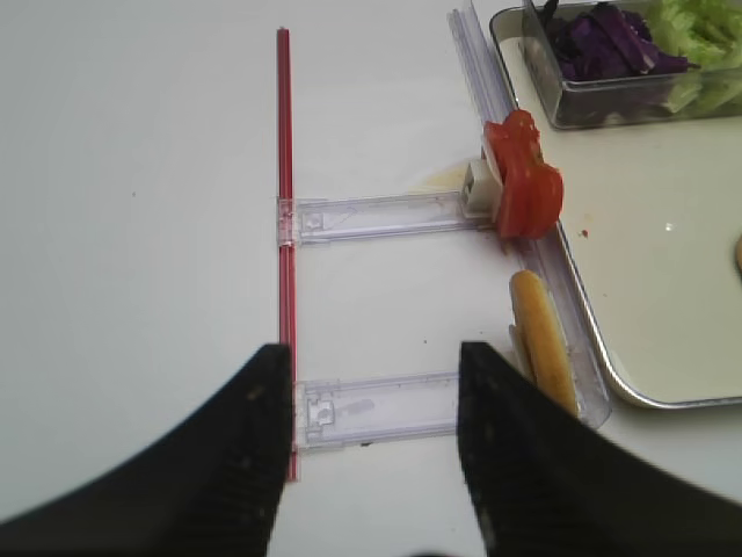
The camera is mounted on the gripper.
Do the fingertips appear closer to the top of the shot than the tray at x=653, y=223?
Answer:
No.
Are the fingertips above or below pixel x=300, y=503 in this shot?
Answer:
Above.
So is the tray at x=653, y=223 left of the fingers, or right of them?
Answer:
Right.
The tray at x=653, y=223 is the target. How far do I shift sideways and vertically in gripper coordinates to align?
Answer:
Right by 200 mm / down by 59 mm.
